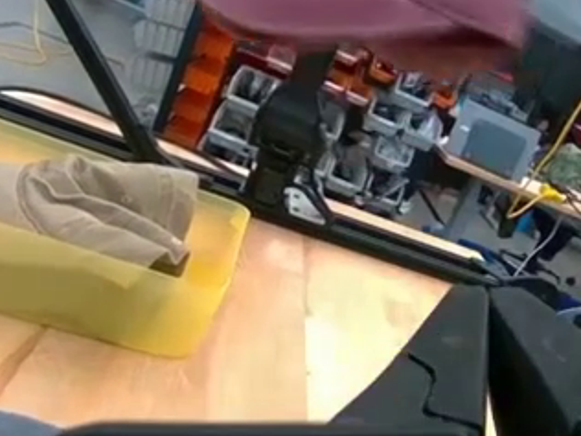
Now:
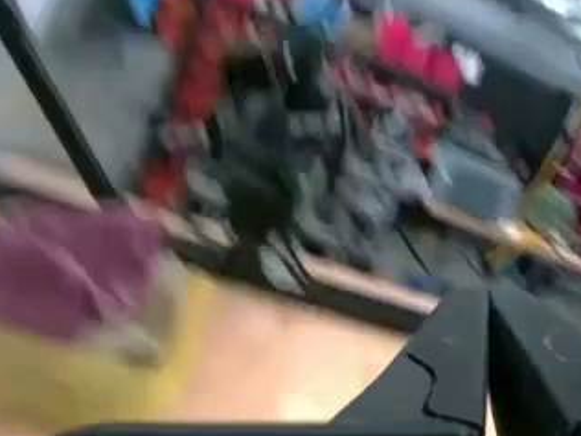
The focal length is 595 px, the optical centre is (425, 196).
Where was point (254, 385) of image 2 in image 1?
[281, 308]
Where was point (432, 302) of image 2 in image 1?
[452, 244]
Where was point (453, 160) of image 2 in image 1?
[473, 117]
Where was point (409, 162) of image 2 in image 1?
[430, 118]
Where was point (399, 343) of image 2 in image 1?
[420, 279]
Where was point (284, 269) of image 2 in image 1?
[307, 205]
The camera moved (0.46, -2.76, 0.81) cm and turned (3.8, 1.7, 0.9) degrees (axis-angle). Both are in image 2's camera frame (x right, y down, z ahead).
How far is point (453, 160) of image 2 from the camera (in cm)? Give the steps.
Match in image 1: (473, 117)
Lens distortion: small
Without the rotation = (473, 117) rotated by (-3.8, -1.7, -0.9) degrees = (454, 156)
Disparity in y = 156 - 160 = -4 px, too small to triangulate
Depth by eye ≈ 218.8 cm
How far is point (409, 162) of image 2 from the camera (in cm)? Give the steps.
Match in image 1: (430, 118)
Lens distortion: small
Without the rotation = (430, 118) rotated by (-3.8, -1.7, -0.9) degrees = (411, 158)
Disparity in y = 158 - 162 = -4 px, too small to triangulate
Depth by eye ≈ 220.6 cm
